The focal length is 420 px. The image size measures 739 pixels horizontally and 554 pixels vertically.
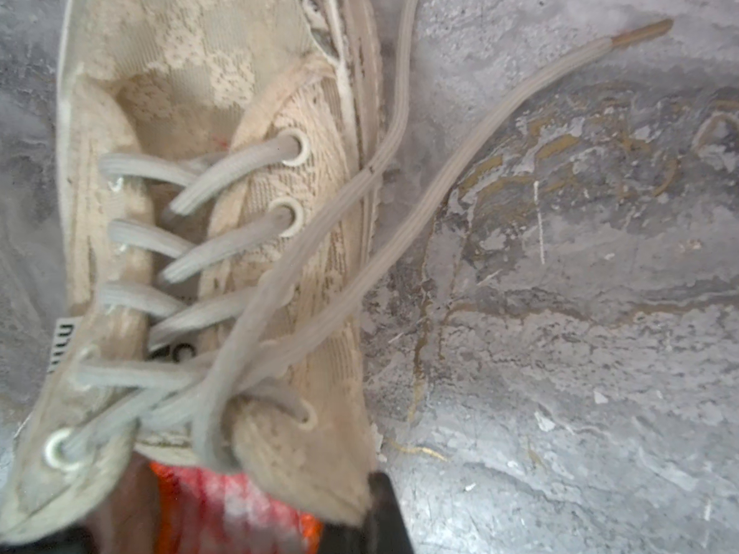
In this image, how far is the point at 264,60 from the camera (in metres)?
0.119

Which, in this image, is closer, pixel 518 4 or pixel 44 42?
pixel 518 4

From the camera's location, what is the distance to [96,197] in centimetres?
11.0

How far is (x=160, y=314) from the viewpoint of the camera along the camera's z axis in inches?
3.88

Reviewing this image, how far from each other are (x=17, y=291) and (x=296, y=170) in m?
0.155

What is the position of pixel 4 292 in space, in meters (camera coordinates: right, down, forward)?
(-0.158, 0.006, 0.179)

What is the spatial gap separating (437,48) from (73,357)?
0.140 meters

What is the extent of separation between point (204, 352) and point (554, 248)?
4.49 inches

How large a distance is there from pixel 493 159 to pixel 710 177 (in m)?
0.068

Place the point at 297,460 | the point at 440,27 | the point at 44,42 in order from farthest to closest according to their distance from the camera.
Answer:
the point at 44,42 → the point at 440,27 → the point at 297,460

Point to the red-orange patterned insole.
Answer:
(225,546)

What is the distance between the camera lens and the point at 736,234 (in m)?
0.133

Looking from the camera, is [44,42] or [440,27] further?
[44,42]

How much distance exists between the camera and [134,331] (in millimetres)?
97

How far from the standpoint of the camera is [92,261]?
0.365 feet

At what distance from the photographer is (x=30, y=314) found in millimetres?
177

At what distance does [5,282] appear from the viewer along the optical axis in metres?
0.179

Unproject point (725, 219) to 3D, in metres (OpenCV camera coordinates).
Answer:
(0.114, -0.017, 0.134)
